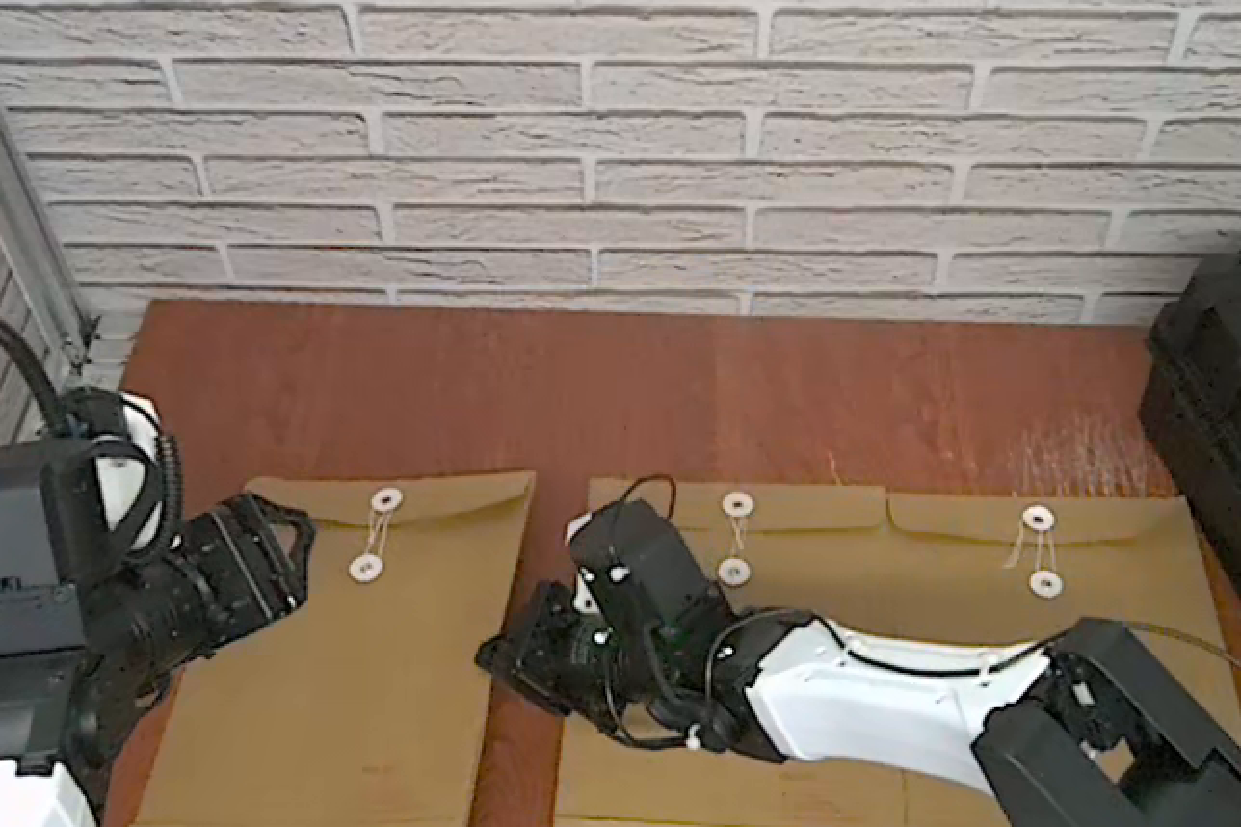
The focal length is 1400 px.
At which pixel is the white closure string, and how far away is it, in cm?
(1035, 521), 109.6 cm
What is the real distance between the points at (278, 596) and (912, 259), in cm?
69.3
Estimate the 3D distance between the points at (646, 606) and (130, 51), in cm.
62.2
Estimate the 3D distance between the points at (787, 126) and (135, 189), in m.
0.543
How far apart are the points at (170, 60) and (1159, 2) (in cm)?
74.8
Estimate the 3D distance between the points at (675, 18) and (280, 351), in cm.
45.0
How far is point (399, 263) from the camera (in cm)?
122.0
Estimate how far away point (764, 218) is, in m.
1.188
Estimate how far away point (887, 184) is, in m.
1.161
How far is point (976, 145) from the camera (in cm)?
113.5
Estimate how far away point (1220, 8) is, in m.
1.028
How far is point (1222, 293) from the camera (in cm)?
102.5
